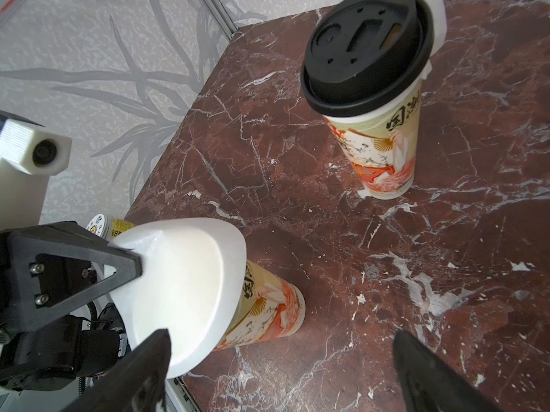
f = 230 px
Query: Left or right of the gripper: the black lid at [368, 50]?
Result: Right.
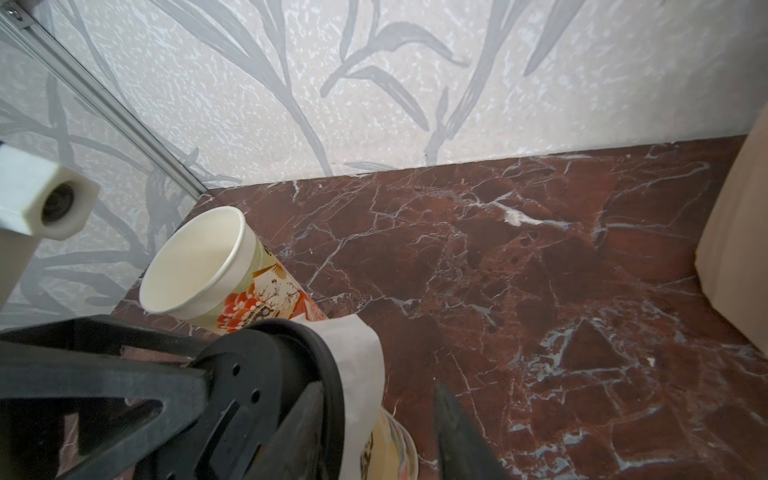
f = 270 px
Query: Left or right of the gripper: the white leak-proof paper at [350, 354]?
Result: Left.
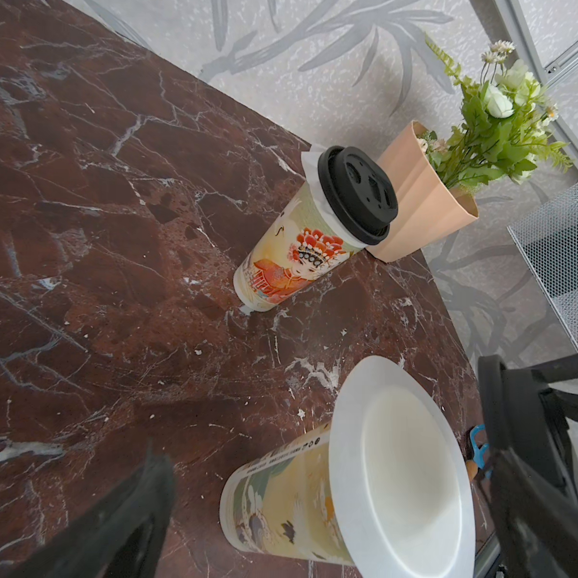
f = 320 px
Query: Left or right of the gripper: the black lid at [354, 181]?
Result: Right.
